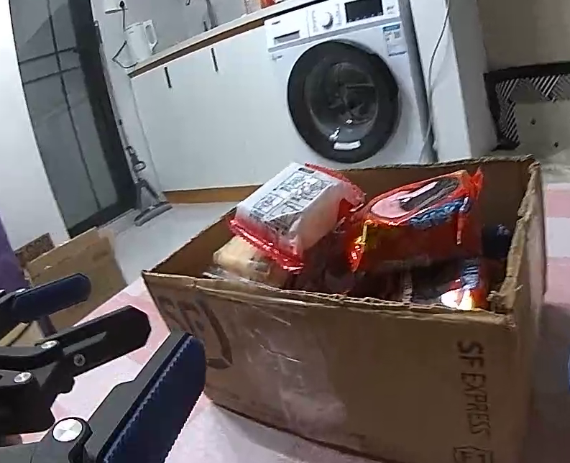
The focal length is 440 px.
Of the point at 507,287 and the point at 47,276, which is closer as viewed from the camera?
the point at 507,287

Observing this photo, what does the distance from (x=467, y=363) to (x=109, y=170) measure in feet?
11.029

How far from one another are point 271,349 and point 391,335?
83 millimetres

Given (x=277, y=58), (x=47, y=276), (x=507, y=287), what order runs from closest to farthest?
(x=507, y=287)
(x=47, y=276)
(x=277, y=58)

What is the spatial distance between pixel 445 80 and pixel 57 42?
8.636 feet

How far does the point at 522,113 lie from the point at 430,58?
818 millimetres

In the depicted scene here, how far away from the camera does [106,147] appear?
10.252 feet

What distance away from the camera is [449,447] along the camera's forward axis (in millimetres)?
208

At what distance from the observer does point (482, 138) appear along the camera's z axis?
2.099 m

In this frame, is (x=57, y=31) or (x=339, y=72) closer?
(x=339, y=72)

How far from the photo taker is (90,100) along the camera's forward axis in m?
2.962

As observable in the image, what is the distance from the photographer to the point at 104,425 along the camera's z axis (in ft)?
0.260

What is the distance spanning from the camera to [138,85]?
316.8 centimetres

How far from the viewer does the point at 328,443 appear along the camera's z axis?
0.894 ft

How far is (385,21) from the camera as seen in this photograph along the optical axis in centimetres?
181.9

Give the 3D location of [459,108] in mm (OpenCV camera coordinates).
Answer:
(795, -576, 1869)

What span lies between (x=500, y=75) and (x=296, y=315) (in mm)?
2498

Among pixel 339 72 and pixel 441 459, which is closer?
pixel 441 459

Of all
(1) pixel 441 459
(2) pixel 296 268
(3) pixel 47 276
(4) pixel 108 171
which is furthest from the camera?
(4) pixel 108 171

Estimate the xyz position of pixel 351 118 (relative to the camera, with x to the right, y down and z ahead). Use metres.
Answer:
(0.332, -0.582, 2.213)

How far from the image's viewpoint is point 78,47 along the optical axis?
2.807 metres

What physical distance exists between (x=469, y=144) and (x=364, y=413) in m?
1.964

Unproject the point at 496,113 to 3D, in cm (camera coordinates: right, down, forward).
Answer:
(122.1, -69.7, 230.5)
